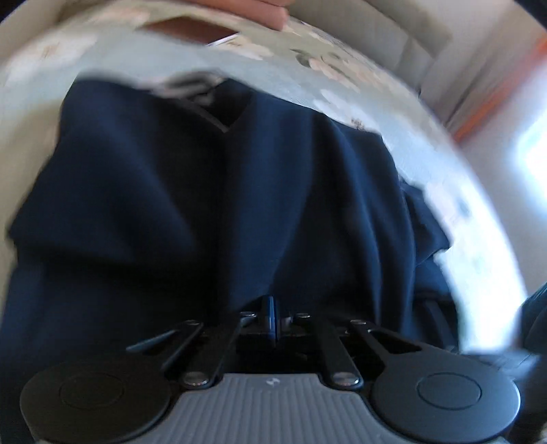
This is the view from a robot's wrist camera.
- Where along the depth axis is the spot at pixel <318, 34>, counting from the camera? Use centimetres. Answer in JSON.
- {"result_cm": 98.3}
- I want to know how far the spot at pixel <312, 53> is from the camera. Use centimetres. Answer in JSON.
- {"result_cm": 67.0}
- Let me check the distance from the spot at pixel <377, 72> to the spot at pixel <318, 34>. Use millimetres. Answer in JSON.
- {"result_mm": 371}
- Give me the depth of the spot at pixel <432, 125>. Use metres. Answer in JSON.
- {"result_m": 1.028}
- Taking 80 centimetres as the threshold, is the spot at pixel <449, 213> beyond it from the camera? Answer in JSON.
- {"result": false}
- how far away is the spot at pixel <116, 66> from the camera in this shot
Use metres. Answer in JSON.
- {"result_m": 0.247}
